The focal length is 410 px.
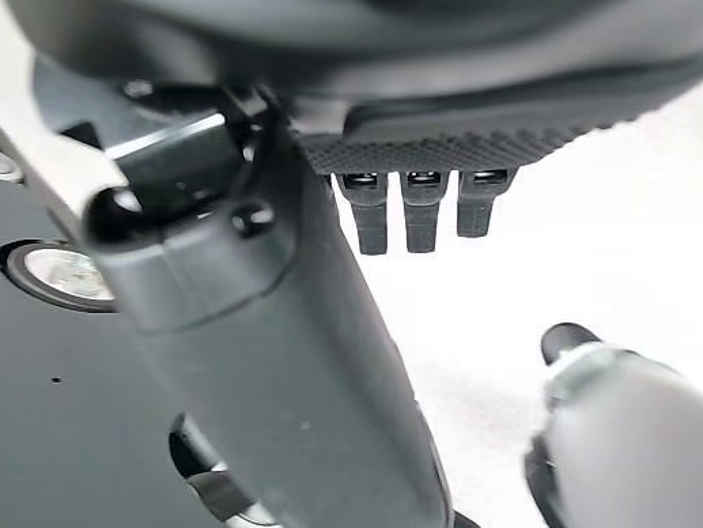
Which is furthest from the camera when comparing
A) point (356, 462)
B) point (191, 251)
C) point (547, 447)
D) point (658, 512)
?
point (547, 447)

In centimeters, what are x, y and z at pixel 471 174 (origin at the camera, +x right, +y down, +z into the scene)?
(3.9, -2.9, 13.3)

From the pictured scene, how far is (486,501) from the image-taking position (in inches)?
17.95

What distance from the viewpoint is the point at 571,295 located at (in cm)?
45.4

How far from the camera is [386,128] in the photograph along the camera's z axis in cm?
6.6

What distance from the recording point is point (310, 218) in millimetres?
62

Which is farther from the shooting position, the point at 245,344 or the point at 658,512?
the point at 658,512

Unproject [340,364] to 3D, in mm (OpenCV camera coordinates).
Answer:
(-2, 16, 66)

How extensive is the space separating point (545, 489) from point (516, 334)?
0.303 m

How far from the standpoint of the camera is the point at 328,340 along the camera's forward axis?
6.4 cm

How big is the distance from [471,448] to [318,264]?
49.4 cm

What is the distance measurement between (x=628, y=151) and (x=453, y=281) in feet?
0.775

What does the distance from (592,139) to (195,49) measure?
514 mm

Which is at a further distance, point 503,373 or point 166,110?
point 503,373

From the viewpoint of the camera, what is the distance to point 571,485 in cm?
16.4

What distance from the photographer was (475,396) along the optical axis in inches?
19.05

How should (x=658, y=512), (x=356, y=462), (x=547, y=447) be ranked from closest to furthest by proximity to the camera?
(x=356, y=462)
(x=658, y=512)
(x=547, y=447)

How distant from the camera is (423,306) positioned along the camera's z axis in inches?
20.54

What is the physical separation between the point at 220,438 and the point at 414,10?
6.6cm

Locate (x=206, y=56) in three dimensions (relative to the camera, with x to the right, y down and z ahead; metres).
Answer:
(-0.017, -0.024, 0.050)

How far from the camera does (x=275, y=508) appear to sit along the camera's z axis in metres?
0.074

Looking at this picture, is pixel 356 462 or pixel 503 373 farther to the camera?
pixel 503 373

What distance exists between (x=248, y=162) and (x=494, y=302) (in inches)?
18.68
